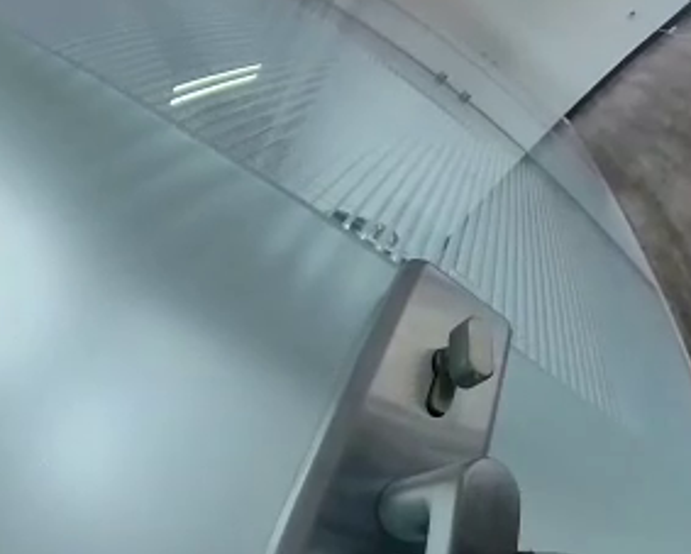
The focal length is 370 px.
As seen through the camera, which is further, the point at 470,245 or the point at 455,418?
the point at 470,245

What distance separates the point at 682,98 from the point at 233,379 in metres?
3.00

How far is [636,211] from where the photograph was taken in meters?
1.61

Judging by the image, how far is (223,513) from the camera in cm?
19.7

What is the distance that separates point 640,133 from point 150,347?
2970 mm

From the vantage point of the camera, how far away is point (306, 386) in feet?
0.92

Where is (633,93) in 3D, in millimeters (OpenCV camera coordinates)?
(2290, -1750, 2514)

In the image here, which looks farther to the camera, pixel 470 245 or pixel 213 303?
pixel 470 245

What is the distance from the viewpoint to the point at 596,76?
3.22 metres

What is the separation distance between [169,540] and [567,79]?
4.60 m

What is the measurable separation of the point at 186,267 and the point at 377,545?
0.27m

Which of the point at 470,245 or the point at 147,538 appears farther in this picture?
the point at 470,245

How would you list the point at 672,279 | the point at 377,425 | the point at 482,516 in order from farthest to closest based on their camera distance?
the point at 672,279 → the point at 377,425 → the point at 482,516

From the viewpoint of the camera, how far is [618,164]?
6.756ft

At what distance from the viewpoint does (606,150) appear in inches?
92.82

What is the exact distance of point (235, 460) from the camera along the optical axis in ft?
0.73

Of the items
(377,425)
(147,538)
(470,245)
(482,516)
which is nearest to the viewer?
(482,516)

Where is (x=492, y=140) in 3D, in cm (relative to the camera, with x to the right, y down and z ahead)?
(41.9, -43.4, 107.0)

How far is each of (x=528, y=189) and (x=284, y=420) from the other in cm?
95.0

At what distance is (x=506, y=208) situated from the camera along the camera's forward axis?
0.76m

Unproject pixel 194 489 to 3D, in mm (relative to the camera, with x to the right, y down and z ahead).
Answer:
(-98, 121, 202)

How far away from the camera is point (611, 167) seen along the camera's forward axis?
214.8cm

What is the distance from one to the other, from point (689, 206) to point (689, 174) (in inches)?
10.90
